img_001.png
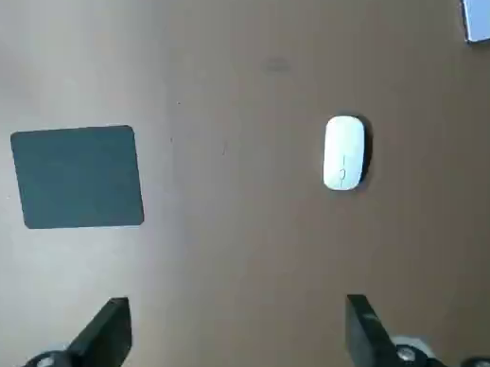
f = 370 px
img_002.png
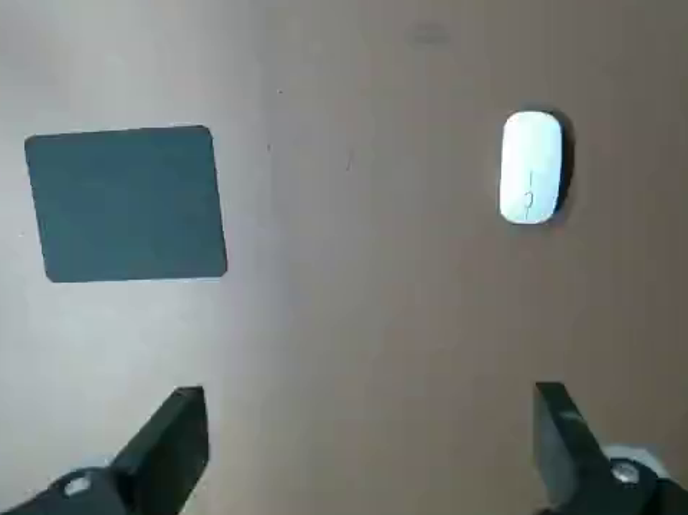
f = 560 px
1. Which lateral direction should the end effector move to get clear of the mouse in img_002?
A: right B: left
B
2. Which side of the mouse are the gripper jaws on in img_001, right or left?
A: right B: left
B
